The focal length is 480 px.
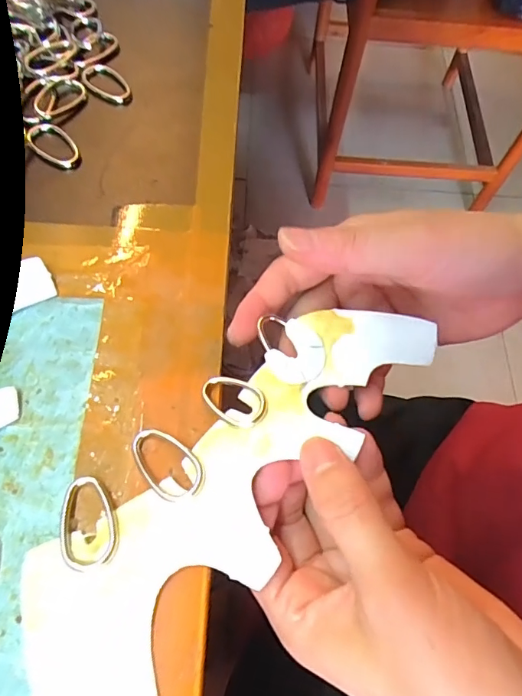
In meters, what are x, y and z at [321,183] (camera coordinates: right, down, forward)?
(0.147, -0.404, 1.169)

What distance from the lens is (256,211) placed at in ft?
3.817

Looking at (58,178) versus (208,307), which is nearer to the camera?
(208,307)

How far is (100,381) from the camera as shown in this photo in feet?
0.666

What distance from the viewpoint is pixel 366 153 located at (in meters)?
1.402

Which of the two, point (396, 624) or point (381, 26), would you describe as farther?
point (381, 26)

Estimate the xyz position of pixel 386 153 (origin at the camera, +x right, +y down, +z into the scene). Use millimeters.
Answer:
(372, -576, 1411)

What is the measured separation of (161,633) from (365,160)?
105.3cm

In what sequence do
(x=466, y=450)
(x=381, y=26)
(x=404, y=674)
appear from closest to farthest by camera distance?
(x=404, y=674)
(x=466, y=450)
(x=381, y=26)

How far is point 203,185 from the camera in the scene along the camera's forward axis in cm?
25.2

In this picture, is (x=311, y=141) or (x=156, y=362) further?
(x=311, y=141)

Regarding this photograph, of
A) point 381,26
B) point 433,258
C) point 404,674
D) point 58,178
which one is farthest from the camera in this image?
point 381,26

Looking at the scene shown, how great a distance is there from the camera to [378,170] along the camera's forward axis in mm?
1075

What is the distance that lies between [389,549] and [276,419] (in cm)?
6.3

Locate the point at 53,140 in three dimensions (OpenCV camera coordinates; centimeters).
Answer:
(-11.2, -11.2, 25.7)

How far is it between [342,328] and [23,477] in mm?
145

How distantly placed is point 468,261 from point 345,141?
127.7 centimetres

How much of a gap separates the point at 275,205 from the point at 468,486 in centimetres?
96.0

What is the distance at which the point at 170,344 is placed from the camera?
0.213 meters

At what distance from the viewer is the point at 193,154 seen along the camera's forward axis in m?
0.261

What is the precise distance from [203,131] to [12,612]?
0.241m

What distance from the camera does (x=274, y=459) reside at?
18.6 cm

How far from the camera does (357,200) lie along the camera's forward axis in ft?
3.950
